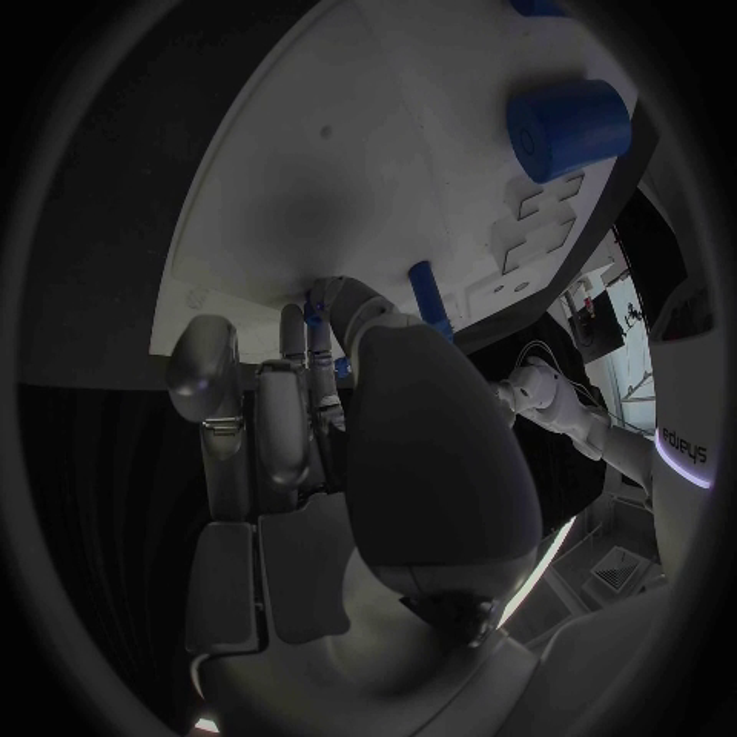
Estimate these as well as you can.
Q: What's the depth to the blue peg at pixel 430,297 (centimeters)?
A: Approximately 12 centimeters
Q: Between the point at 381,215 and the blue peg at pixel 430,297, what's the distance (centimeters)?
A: Approximately 5 centimeters
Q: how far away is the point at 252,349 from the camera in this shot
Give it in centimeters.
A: Approximately 18 centimeters
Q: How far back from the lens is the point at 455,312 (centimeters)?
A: Approximately 25 centimeters
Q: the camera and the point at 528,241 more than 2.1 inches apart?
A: Yes
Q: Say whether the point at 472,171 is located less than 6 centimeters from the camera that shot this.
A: No
